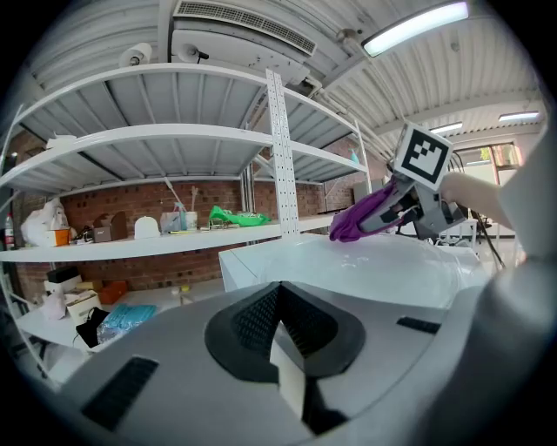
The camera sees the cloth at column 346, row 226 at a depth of 9.0 inches.
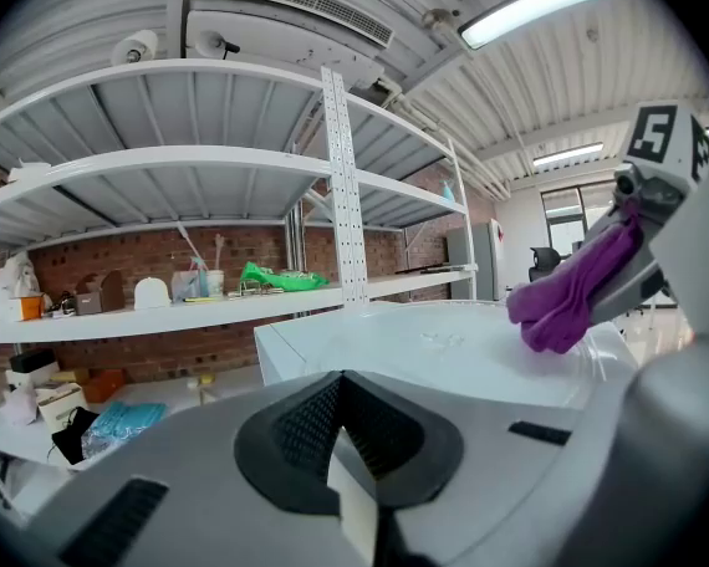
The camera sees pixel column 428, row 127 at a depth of 60.8 inches.
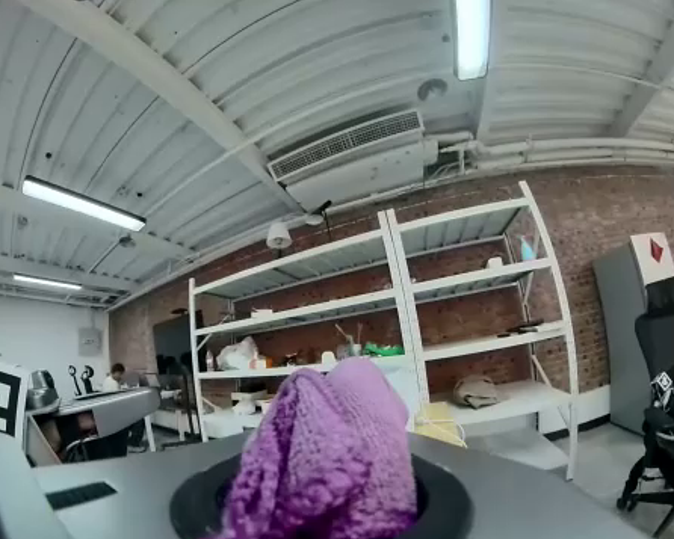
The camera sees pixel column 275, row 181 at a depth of 82.9 inches.
